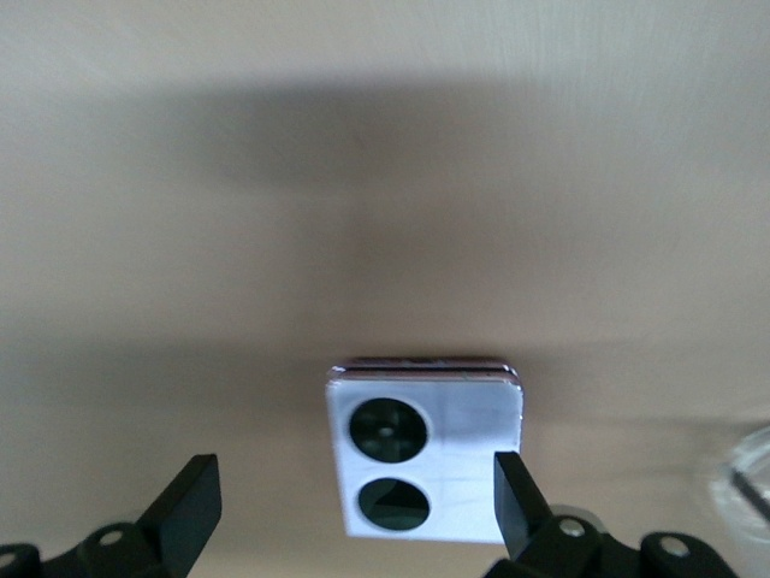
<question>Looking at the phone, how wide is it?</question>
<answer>My estimate is 7 centimeters.</answer>
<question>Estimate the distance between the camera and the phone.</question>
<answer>Roughly 18 centimeters from the viewpoint.</answer>
